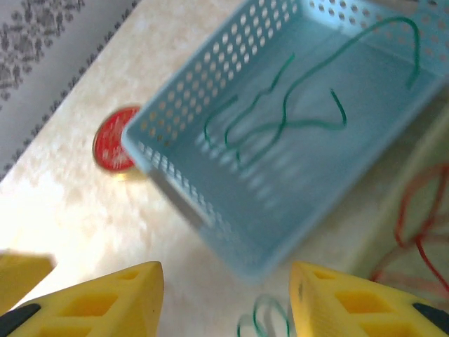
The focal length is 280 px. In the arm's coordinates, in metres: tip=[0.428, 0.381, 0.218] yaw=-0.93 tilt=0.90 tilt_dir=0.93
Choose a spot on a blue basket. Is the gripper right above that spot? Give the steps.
Blue basket: at (253, 208)
Going straight down, the gripper lands at: (294, 282)
Offset right in the image ≈ -0.037 m
Offset up in the image ≈ 0.076 m
Image right, in the arm's axes = (cos(yaw), sin(yaw)) = (cos(-0.93), sin(-0.93)) = (0.598, -0.802)
Image up, in the arm's axes = (-sin(yaw), cos(yaw)) = (0.802, 0.598)
Move = offset right × image right + offset up × image up = -0.037 × (0.598, -0.802) + 0.076 × (0.802, 0.598) = (0.039, 0.075) m
New position = tip + move = (0.428, 0.381) + (0.039, 0.075) = (0.467, 0.456) m
Distance to move = √(0.039² + 0.075²) = 0.085 m
Lined up (within 0.02 m)? 0.085 ≥ 0.02, so no
